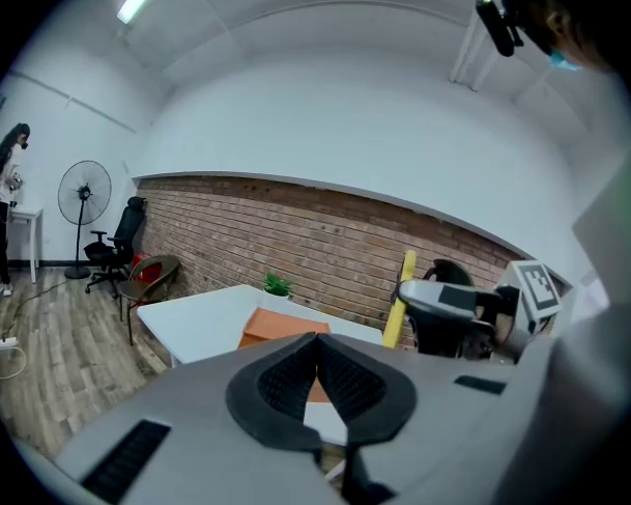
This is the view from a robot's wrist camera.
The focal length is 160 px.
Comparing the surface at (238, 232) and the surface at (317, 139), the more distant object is the surface at (238, 232).
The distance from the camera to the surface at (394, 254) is 0.872 m.
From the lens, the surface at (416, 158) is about 0.735 m away.
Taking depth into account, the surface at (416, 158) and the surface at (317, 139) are 0.596 m apart.
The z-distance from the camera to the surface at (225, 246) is 1.092 m.
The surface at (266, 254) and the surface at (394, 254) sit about 0.807 m from each other.
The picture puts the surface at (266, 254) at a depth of 1.020 m.
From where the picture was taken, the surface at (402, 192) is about 0.749 m away.
